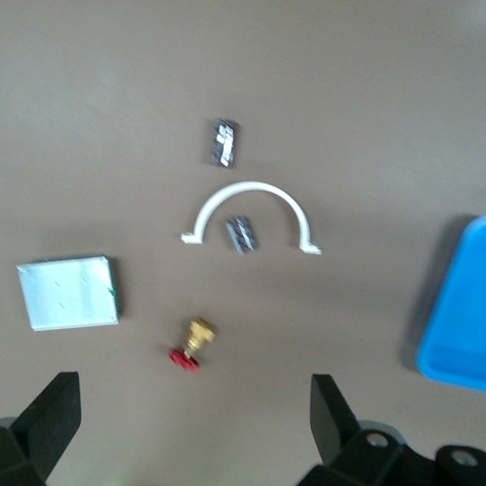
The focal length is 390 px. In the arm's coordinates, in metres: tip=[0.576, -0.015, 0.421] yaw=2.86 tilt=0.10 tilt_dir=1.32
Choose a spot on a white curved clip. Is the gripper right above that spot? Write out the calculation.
White curved clip: at (192, 238)
Where the gripper would land: (212, 236)
Offset right in the image ≈ -0.027 m
Offset up in the image ≈ 0.000 m
Image right, in the arm's axes = (cos(yaw), sin(yaw)) = (cos(2.86), sin(2.86)) = (-0.961, 0.278)
Image up, in the arm's axes = (-sin(yaw), cos(yaw)) = (-0.278, -0.961)
Move = offset right * image right + offset up * image up = -0.027 * (-0.961, 0.278) + 0.000 * (-0.278, -0.961) = (0.026, -0.008) m
Goal = tip + move = (0.576, -0.015) + (0.026, -0.008) = (0.602, -0.023) m
Distance to move = sqrt(0.026^2 + (-0.008)^2) = 0.027 m
Lined up (within 0.02 m)? 0.027 >= 0.02, so no
